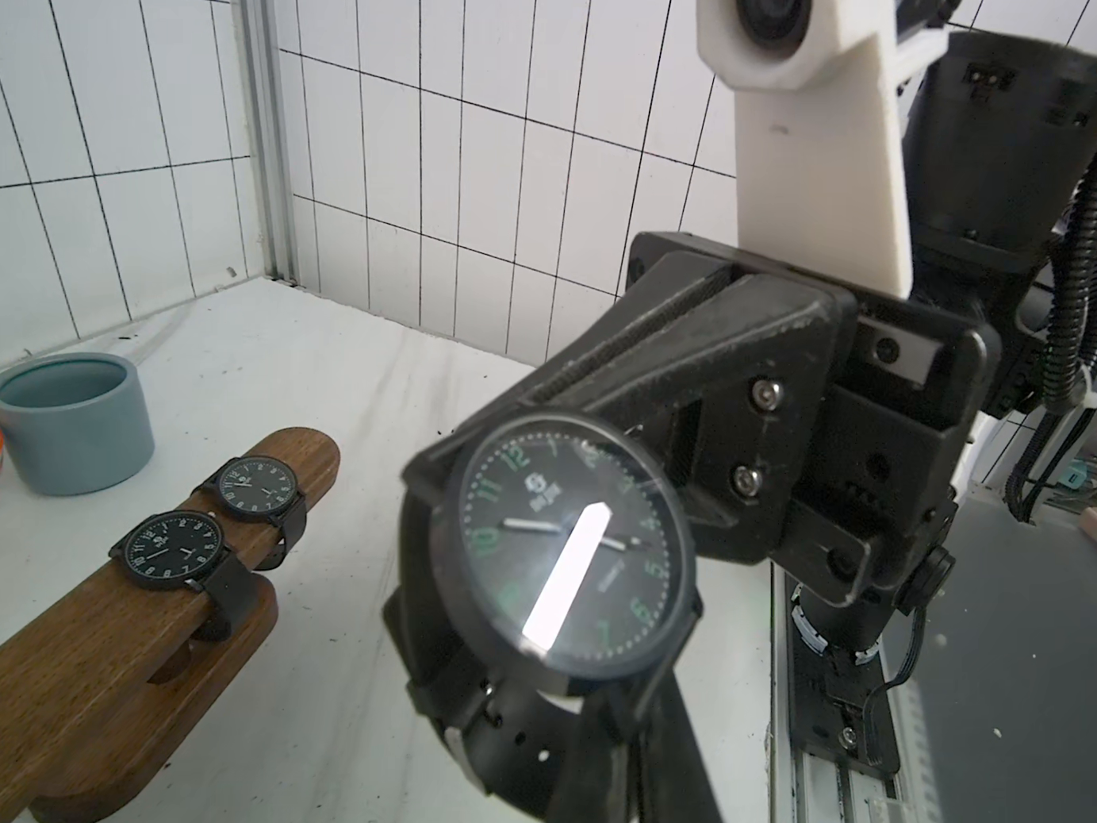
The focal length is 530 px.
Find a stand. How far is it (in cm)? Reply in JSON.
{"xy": [83, 651], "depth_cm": 22.7}
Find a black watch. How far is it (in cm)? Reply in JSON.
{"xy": [567, 544], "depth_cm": 7.9}
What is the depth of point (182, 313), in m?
0.590
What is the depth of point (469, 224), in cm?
69.9
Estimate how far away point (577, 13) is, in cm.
57.1
